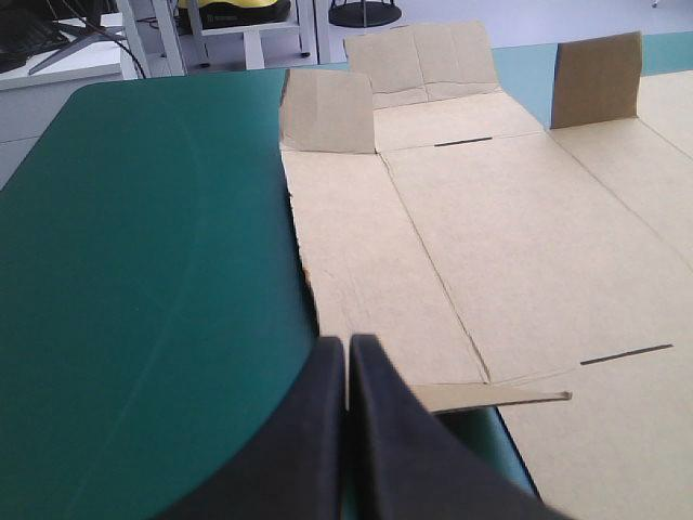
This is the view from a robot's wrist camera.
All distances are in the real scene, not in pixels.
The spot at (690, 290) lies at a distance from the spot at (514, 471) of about 20 centimetres.
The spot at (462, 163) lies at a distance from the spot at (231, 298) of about 26 centimetres.
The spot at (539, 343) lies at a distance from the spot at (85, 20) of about 154 centimetres.
